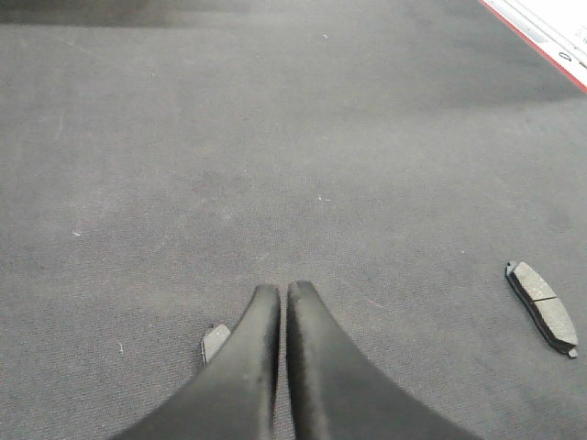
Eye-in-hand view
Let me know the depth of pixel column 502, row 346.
15.4 inches
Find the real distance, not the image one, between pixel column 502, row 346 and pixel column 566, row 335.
2.3 inches
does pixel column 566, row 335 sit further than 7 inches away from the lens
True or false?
true
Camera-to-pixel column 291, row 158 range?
23.5 inches
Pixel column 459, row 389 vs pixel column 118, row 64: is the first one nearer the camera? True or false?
true
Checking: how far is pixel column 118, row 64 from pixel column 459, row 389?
24.2 inches
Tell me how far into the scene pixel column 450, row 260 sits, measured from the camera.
17.8 inches
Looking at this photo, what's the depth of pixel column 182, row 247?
18.6 inches
